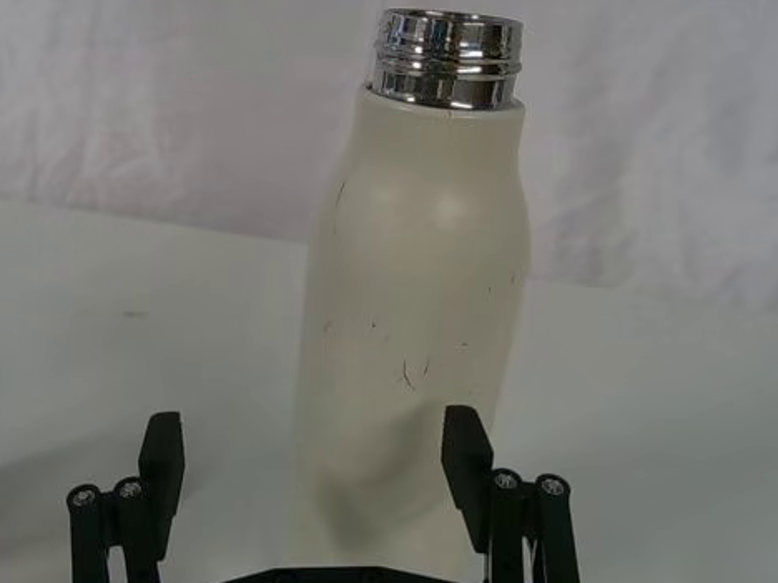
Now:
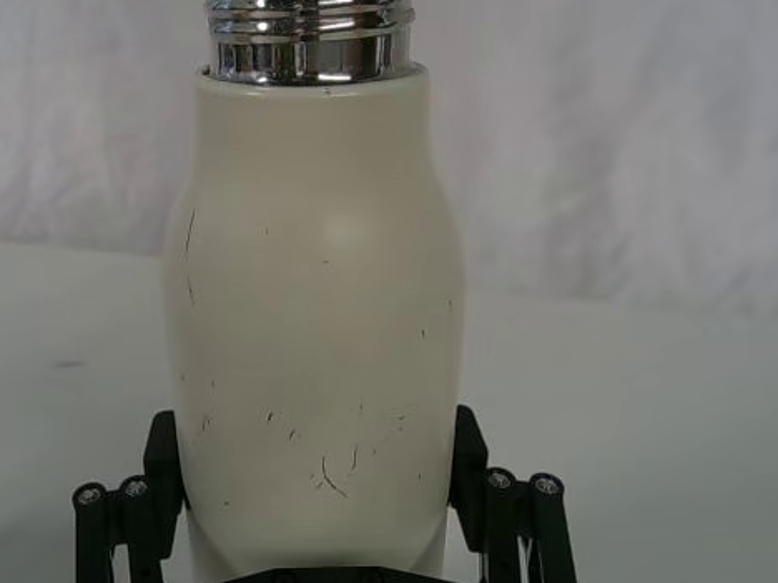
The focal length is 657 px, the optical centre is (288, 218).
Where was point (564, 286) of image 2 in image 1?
[572, 274]
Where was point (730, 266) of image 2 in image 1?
[725, 264]
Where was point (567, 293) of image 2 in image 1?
[574, 281]
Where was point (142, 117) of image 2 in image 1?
[193, 99]
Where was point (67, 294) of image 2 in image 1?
[124, 257]
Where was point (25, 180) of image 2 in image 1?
[80, 152]
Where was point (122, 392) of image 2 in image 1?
[182, 342]
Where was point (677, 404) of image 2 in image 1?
[667, 377]
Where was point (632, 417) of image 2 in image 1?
[627, 386]
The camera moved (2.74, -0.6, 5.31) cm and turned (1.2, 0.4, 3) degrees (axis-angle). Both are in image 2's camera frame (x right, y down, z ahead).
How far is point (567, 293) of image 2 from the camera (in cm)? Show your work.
Match in image 1: (574, 281)
Lens distortion: small
Corrected for the turn = (574, 281) rotated by (-1.2, -0.4, -3) degrees = (572, 280)
Shift in y = 280 − 293 = -13 px
Pixels from centre = 280 − 218 = 62 px
Depth = (focal length × move down − pixels from centre × move ahead) ÷ shift = (657 × (-0.6) − 62 × 5.31) ÷ (-13) = (-394.2 − 329.22) ÷ (-13) = -723.42 ÷ (-13) = 55.6 cm
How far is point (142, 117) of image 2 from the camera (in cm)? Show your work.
Match in image 1: (193, 99)
Lens distortion: small
Corrected for the turn = (193, 99) rotated by (-1.2, -0.4, -3) degrees = (183, 118)
Shift in x = 183 − 142 = 41 px
Pixels from centre = 183 − 288 = -105 px
Depth = (focal length × move right − pixels from centre × move ahead) ÷ shift = (657 × 2.74 − (-105) × 5.31) ÷ 41 = (1800.18 − (-557.55)) ÷ 41 = 2357.73 ÷ 41 = 57.5 cm
